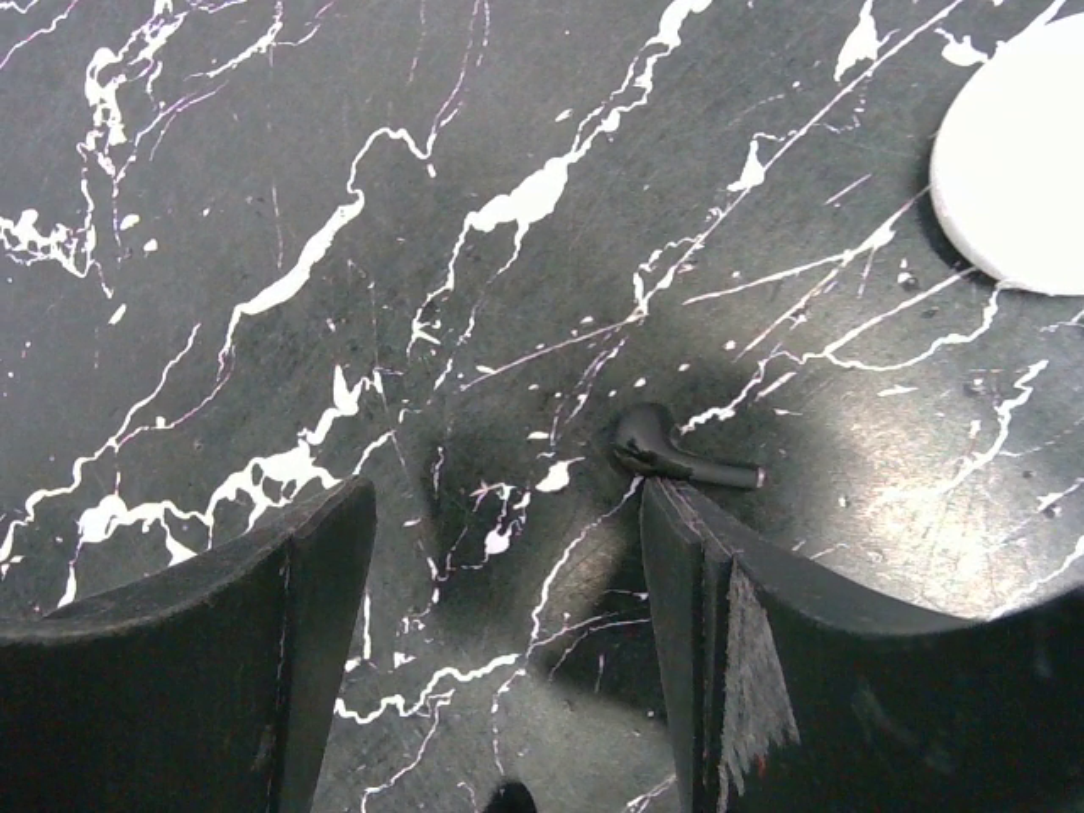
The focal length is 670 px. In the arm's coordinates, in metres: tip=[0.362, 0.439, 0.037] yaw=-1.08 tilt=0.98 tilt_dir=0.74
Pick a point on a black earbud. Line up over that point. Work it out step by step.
Black earbud: at (646, 449)
Where the gripper would land: (529, 484)
Error right in the image ≈ 0.029 m
Error up in the image ≈ 0.008 m
Image right, in the arm's axes = (cos(yaw), sin(yaw)) = (cos(-1.08), sin(-1.08)) = (0.471, -0.882)
Image up, in the arm's axes = (-sin(yaw), cos(yaw)) = (0.882, 0.471)
Move = error right · image right + error up · image up = 0.029 · (0.471, -0.882) + 0.008 · (0.882, 0.471) = (0.021, -0.022) m
New position = tip + move = (0.362, 0.439) + (0.021, -0.022) = (0.383, 0.417) m
Length of the move = √(0.021² + (-0.022)²) = 0.030 m
Lined up to begin with (within 0.02 m)? 0.030 ≥ 0.02, so no
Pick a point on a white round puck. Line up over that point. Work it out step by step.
White round puck: at (1006, 165)
Where the gripper would land: (529, 484)
Error right in the image ≈ 0.099 m
Error up in the image ≈ 0.062 m
Image right, in the arm's axes = (cos(yaw), sin(yaw)) = (cos(-1.08), sin(-1.08)) = (0.471, -0.882)
Image up, in the arm's axes = (-sin(yaw), cos(yaw)) = (0.882, 0.471)
Move = error right · image right + error up · image up = 0.099 · (0.471, -0.882) + 0.062 · (0.882, 0.471) = (0.101, -0.058) m
New position = tip + move = (0.362, 0.439) + (0.101, -0.058) = (0.463, 0.381) m
Length of the move = √(0.101² + (-0.058)²) = 0.116 m
Lined up to begin with (within 0.02 m)? 0.116 ≥ 0.02, so no
